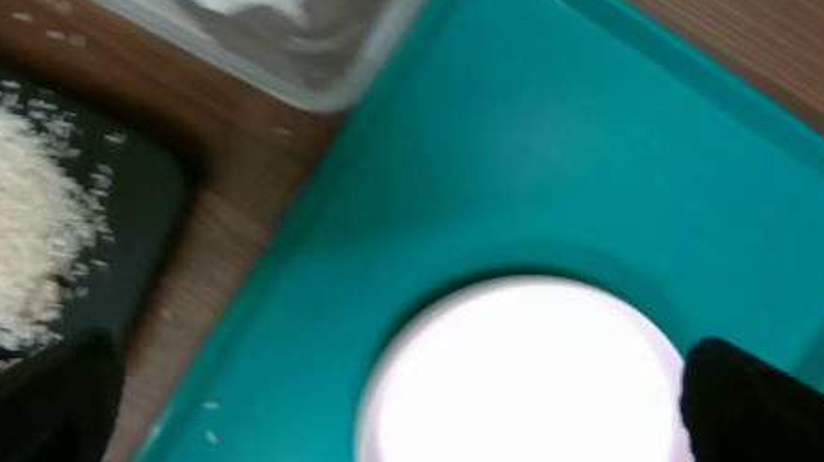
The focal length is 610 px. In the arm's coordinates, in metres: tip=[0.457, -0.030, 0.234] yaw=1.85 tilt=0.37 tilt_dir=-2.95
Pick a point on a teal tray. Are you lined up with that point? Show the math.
Teal tray: pixel (557, 147)
Going straight down, the gripper lands at: (389, 173)
Offset right in the picture ≈ 0.092 m
Offset up in the picture ≈ 0.014 m
Picture right, in the arm's axes = (cos(yaw), sin(yaw)) = (cos(1.85), sin(1.85)) = (-0.276, 0.961)
Picture up, in the arm's axes = (-sin(yaw), cos(yaw)) = (-0.961, -0.276)
Move = offset right × picture right + offset up × picture up = 0.092 × (-0.276, 0.961) + 0.014 × (-0.961, -0.276) = (-0.039, 0.085) m
Target = tip + move = (0.457, -0.030) + (-0.039, 0.085) = (0.418, 0.055) m
Length of the move = √((-0.039)² + 0.085²) = 0.094 m
Lined up (within 0.02 m)? 0.094 ≥ 0.02, so no
